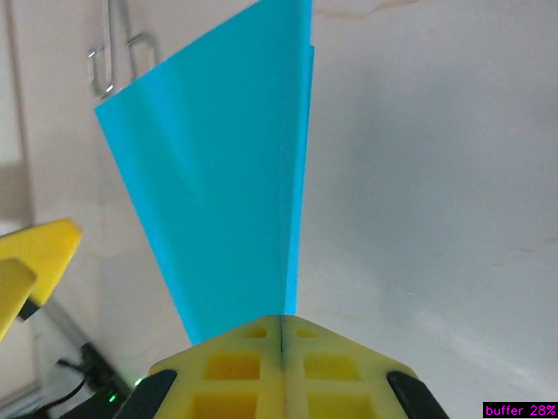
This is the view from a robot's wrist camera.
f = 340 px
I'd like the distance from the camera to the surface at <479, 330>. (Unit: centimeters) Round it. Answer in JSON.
{"answer_cm": 16}
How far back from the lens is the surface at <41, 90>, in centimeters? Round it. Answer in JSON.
{"answer_cm": 40}
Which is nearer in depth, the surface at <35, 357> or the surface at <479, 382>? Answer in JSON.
{"answer": "surface at <479, 382>"}
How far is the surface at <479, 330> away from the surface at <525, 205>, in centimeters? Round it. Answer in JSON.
{"answer_cm": 6}
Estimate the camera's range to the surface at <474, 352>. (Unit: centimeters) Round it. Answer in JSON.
{"answer_cm": 16}
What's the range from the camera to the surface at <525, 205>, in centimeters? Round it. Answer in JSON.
{"answer_cm": 14}
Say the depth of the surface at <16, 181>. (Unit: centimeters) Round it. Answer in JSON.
{"answer_cm": 51}
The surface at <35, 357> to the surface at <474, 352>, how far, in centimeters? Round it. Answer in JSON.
{"answer_cm": 78}
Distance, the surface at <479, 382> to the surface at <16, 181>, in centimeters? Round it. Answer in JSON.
{"answer_cm": 61}
